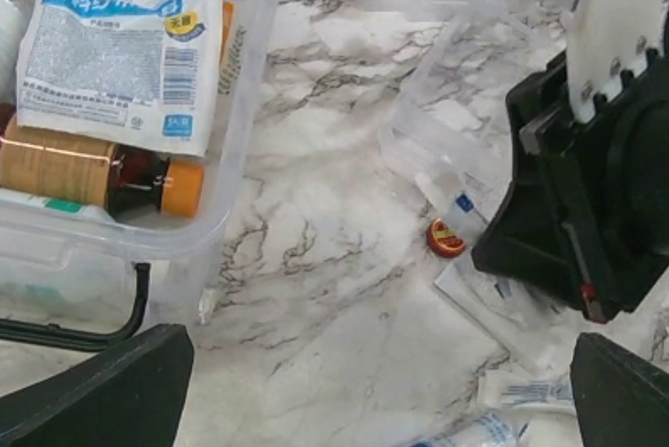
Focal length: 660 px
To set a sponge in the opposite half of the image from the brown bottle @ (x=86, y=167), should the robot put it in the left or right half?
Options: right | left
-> right
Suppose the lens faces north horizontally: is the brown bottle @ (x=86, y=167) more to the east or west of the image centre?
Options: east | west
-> west
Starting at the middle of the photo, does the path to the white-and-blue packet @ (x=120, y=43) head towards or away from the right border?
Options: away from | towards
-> away from
